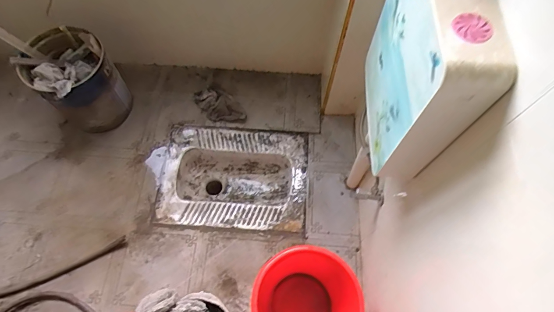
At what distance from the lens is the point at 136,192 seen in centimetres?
135.2

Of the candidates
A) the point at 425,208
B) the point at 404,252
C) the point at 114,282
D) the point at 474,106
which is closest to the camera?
the point at 474,106

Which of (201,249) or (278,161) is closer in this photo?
(201,249)

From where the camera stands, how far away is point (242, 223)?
1.27 metres

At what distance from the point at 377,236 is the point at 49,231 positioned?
3.773ft

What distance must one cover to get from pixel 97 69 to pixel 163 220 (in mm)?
581

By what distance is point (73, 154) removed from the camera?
136.0 cm

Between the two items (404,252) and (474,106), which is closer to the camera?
(474,106)

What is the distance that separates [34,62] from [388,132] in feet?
3.95

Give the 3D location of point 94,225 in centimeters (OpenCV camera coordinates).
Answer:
(-67.0, 25.3, 125.8)

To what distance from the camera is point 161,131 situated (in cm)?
142.8

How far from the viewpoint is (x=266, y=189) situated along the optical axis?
1.45m

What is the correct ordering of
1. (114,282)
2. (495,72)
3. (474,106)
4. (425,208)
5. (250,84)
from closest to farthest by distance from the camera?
(495,72) → (474,106) → (425,208) → (114,282) → (250,84)

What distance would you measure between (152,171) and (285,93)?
657 millimetres

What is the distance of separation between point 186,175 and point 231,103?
1.190 feet

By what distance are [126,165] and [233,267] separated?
23.02 inches

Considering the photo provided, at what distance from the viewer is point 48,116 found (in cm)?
136.9

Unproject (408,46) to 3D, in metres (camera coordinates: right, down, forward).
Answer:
(0.242, -0.201, 0.631)

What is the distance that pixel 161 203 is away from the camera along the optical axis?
1.28m

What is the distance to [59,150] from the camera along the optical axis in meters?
1.39

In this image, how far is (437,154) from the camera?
0.69 metres

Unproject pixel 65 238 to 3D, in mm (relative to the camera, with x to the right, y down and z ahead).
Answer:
(-758, 296, 1227)

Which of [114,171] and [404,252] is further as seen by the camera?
[114,171]
